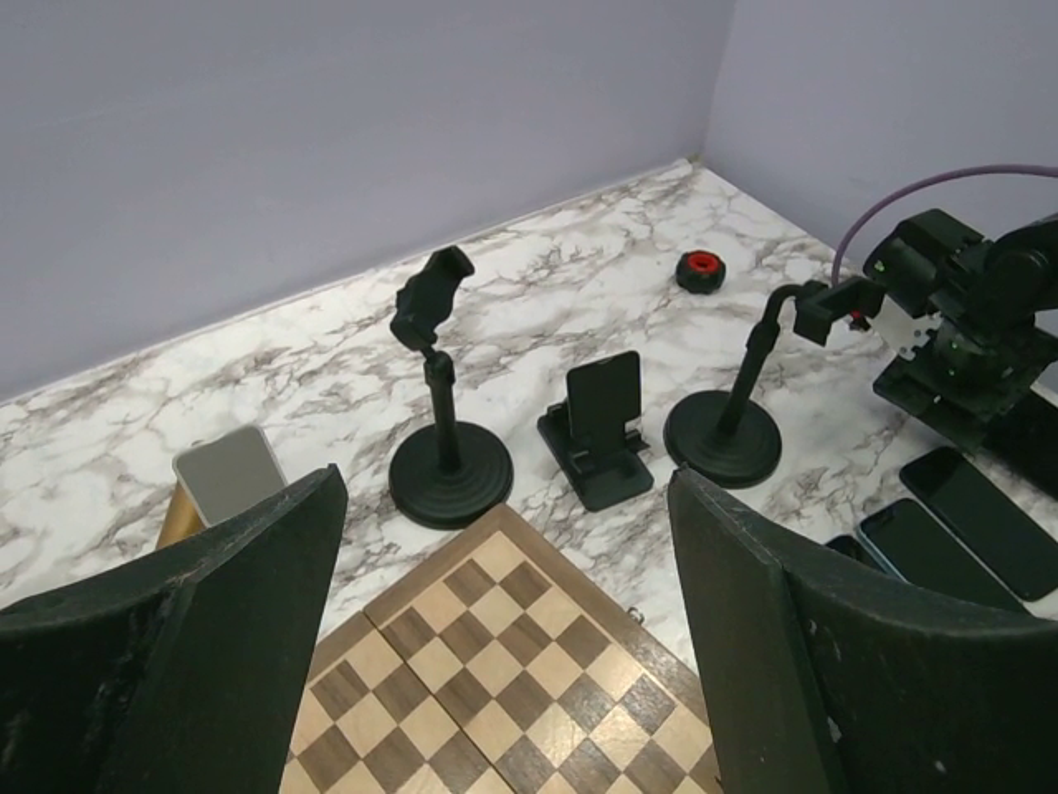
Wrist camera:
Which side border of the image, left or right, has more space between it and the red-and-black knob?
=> left
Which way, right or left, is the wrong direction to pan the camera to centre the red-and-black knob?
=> left
